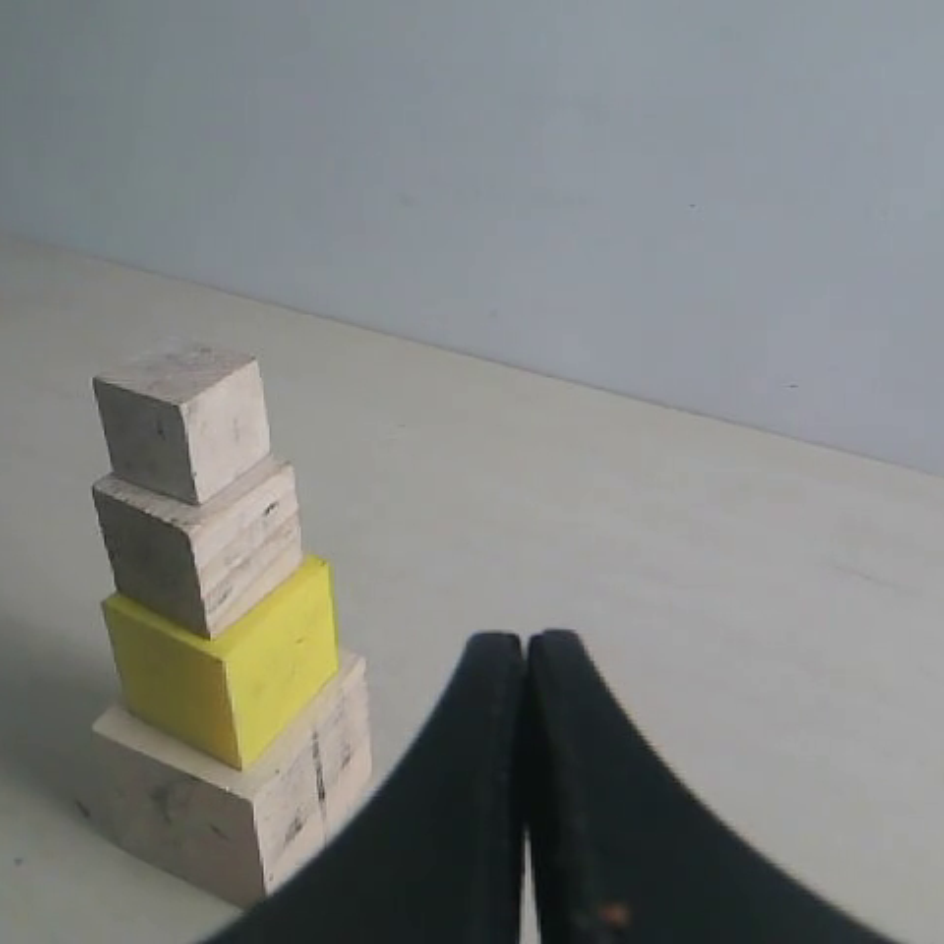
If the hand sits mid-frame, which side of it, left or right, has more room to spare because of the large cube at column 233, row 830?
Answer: right
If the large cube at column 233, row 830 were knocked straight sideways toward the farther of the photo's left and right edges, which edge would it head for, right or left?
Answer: right
